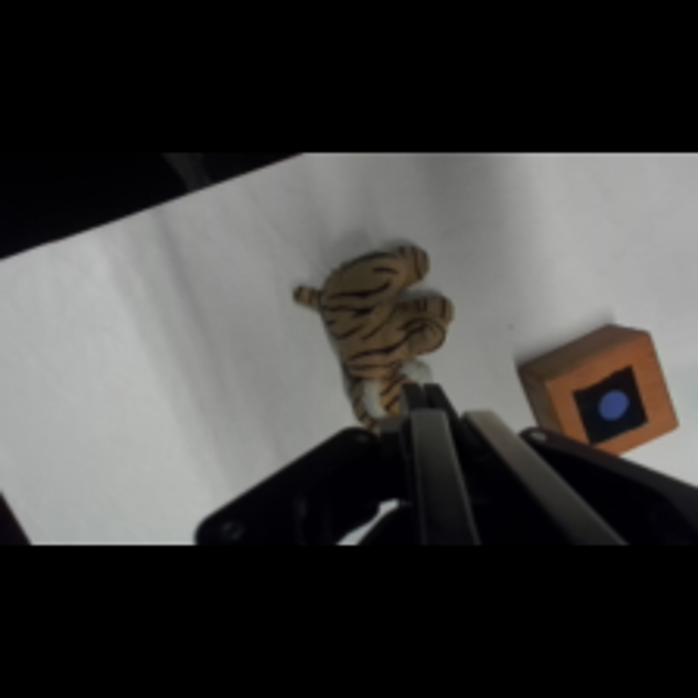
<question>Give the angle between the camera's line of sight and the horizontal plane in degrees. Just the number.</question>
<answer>80</answer>
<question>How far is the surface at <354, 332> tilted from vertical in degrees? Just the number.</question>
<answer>62</answer>
